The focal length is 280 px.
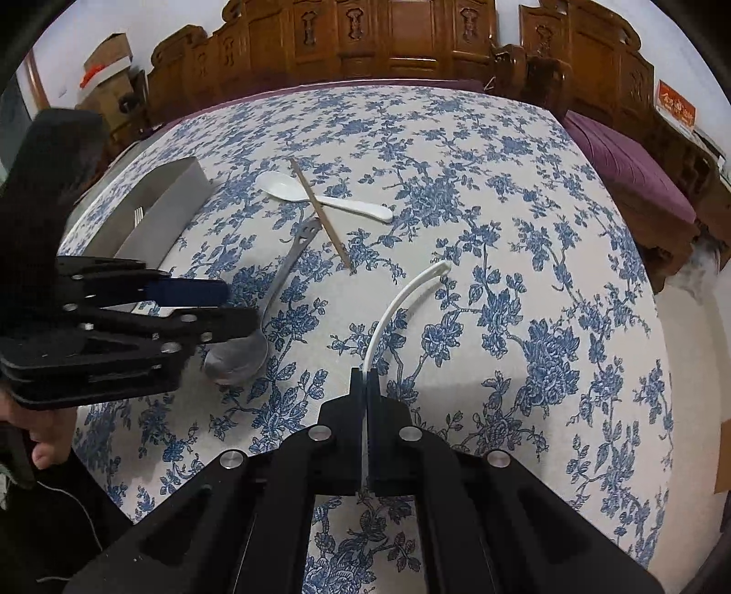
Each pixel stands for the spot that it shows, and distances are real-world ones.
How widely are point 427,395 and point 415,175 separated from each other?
22.3 centimetres

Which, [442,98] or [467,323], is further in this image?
[442,98]

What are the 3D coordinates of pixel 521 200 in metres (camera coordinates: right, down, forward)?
(0.159, -0.109, 0.238)

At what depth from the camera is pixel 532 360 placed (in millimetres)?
157

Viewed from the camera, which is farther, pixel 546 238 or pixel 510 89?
pixel 510 89

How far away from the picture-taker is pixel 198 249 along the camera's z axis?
0.815 feet

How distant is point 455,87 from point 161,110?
1.85 metres

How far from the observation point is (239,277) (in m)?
0.22

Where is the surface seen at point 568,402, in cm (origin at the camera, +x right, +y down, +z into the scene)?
(13.2, 6.1, 13.8)

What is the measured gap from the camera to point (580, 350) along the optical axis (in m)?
0.15

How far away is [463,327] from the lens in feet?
0.58

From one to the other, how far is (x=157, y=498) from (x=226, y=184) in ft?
1.16

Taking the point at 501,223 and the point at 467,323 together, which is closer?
the point at 467,323

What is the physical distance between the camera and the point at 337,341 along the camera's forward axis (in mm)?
180

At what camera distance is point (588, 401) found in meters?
0.14

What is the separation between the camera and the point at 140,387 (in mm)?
80

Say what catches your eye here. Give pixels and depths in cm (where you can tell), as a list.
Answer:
- white plastic spoon (402, 297)
- steel spoon (279, 279): 21.3 cm

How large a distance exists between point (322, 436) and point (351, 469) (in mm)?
14
